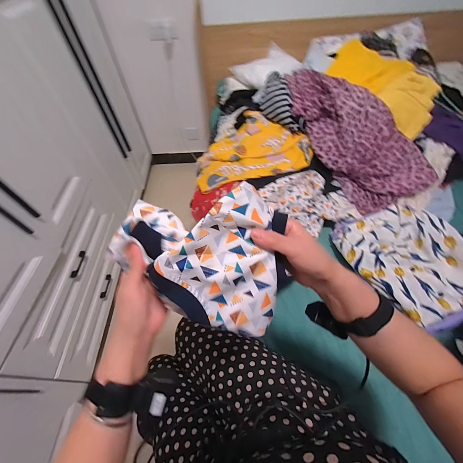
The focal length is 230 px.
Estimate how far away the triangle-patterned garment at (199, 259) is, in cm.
28.5
